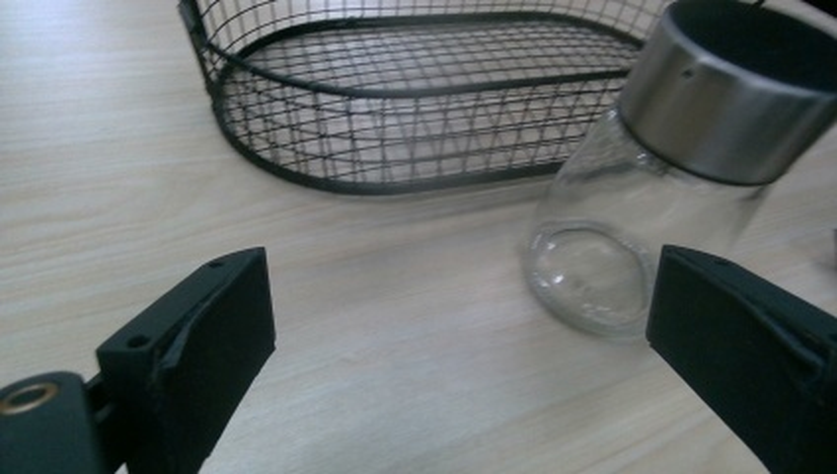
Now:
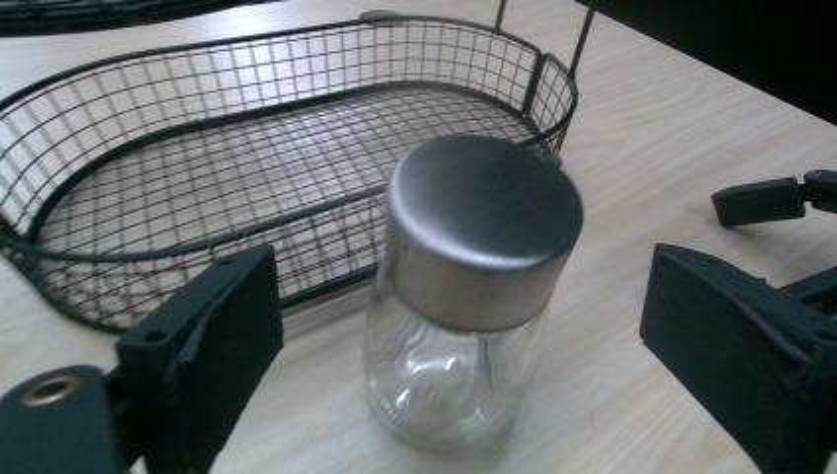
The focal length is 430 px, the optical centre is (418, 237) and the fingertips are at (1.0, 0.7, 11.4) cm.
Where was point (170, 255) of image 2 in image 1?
[380, 97]
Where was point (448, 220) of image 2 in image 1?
[738, 52]
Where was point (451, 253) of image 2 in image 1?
[747, 76]
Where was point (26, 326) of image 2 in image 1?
[216, 162]
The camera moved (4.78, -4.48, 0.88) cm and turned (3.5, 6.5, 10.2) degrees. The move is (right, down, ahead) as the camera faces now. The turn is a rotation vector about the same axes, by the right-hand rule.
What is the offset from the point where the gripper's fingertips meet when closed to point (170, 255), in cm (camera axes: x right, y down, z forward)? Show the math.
Same point in image 1: (380, 97)
Lens distortion: small
Corrected for the turn = (380, 97) rotated by (-3.5, -6.5, -10.2) degrees = (309, 136)
Disparity in x = 309 - 170 = 139 px
Pixels from centre = 309 - 418 = -109 px
Depth = (focal length × move right - pixels from centre × move ahead) / disparity = (430 × 4.78 - (-109) × 0.88) / 139 = (2055.4 - (-95.92)) / 139 = 2151.32 / 139 = 15.5 cm
Right of the camera = (x - centre x) × depth / focal length = (170 - 418) × 15.5 / 430 = -8.9 cm
Down from the camera = (y - centre y) × depth / focal length = (255 - 237) × 15.5 / 430 = 0.6 cm
From the fingertips = (right, down, depth) - fingertips = (-8.9, 0.6, 15.5) - (1.0, 0.7, 11.4) = (-9.9, -0.1, 4.1) cm
Between the fingers? no
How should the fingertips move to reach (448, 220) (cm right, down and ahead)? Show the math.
Same point in image 1: (738, 52)
Lens distortion: small
Corrected for the turn = (738, 52) rotated by (-3.5, -6.5, -10.2) degrees = (630, 49)
Disparity in x = 630 - 448 = 182 px
Pixels from centre = 630 - 418 = 212 px
Depth = (focal length × move right - pixels from centre × move ahead) / disparity = (430 × 4.78 - 212 × 0.88) / 182 = (2055.4 - 186.56) / 182 = 1868.84 / 182 = 10.3 cm
Right of the camera = (x - centre x) × depth / focal length = (448 - 418) × 10.3 / 430 = 0.7 cm
Down from the camera = (y - centre y) × depth / focal length = (220 - 237) × 10.3 / 430 = -0.4 cm
From the fingertips = (right, down, depth) - fingertips = (0.7, -0.4, 10.3) - (1.0, 0.7, 11.4) = (-0.3, -1.1, -1.1) cm
Between the fingers? maybe
